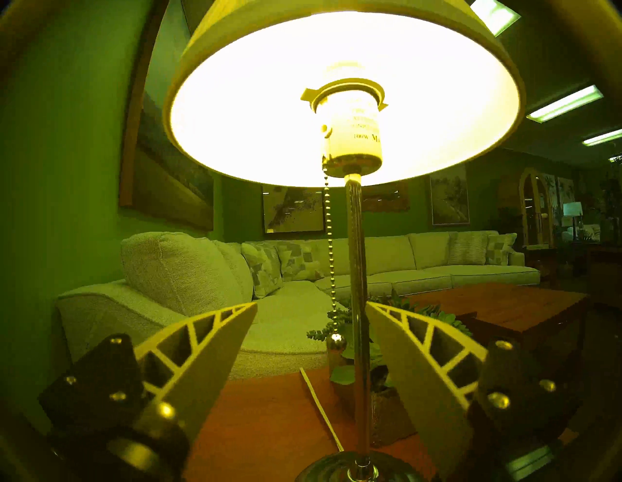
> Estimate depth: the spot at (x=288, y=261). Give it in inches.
92.0
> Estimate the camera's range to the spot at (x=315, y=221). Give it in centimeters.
285.0
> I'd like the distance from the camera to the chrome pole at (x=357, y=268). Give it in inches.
6.7
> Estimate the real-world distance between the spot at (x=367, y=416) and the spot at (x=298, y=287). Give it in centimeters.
192.0
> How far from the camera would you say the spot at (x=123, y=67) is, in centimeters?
68.2
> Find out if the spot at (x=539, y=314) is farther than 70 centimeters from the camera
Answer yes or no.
Yes
